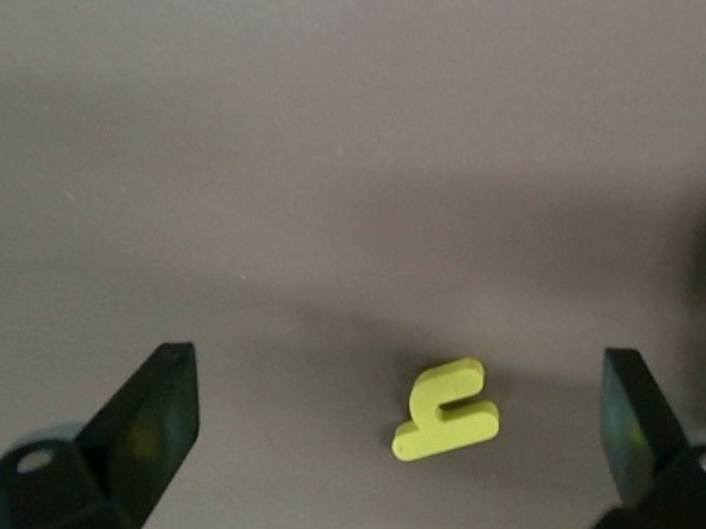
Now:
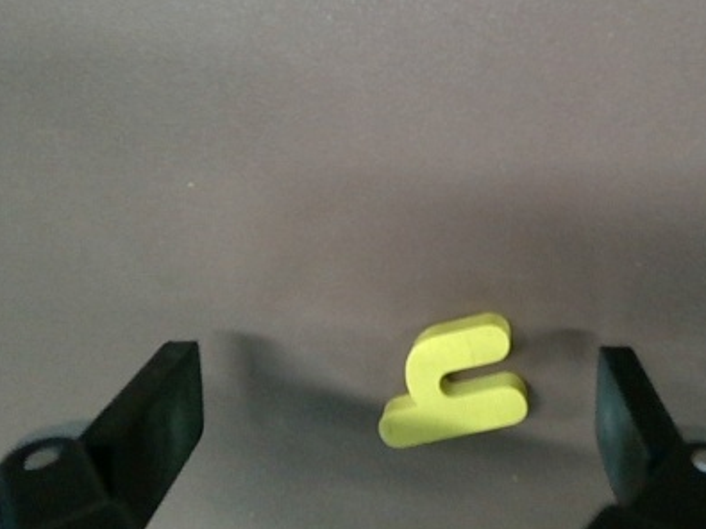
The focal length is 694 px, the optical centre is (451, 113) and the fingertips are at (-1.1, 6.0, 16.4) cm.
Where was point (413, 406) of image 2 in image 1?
[416, 430]
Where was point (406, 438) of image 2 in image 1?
[413, 453]
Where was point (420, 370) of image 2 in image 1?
[420, 403]
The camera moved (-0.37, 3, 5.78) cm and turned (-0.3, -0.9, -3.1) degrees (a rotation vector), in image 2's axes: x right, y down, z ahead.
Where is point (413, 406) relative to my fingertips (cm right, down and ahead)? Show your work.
Match in image 1: (416, 430)
Lens distortion: small, but the shift is too small to rely on once the turn is undone
Depth: about 15.3 cm
Right of the camera = (x - centre x) * depth / focal length = (413 - 451) * 15.3 / 694 = -0.8 cm
Down from the camera = (y - centre y) * depth / focal length = (406 - 113) * 15.3 / 694 = 6.5 cm
From the fingertips = (right, down, depth) - fingertips = (-0.8, 6.5, 15.3) - (-1.1, 6.0, 16.4) = (0.3, 0.5, -1.1) cm
Is that point where the fingertips would close? yes
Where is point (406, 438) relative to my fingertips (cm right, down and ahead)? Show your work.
Match in image 1: (413, 453)
Lens distortion: small
Corrected for the turn = (413, 453) rotated by (0.3, 0.9, 3.1) degrees = (406, 446)
Shift in y = 446 - 438 = 8 px, too small to triangulate
Depth: about 15.2 cm
Right of the camera = (x - centre x) * depth / focal length = (406 - 451) * 15.2 / 694 = -1.0 cm
Down from the camera = (y - centre y) * depth / focal length = (438 - 113) * 15.2 / 694 = 7.1 cm
From the fingertips = (right, down, depth) - fingertips = (-1.0, 7.1, 15.2) - (-1.1, 6.0, 16.4) = (0.1, 1.1, -1.2) cm
Is that point where the fingertips would close? maybe
